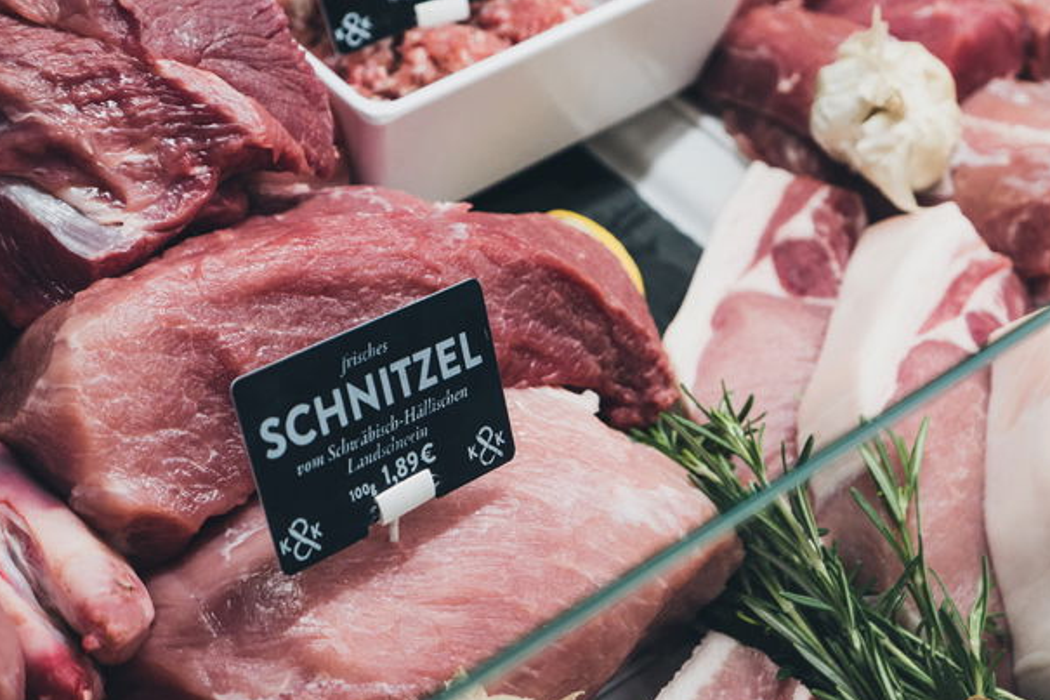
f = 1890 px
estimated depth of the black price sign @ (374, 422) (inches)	20
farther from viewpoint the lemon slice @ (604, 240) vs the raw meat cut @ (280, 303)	lemon slice
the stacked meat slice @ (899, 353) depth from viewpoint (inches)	25
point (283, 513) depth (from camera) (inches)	20
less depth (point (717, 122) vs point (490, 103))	point (490, 103)
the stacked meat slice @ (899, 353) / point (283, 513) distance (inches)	9
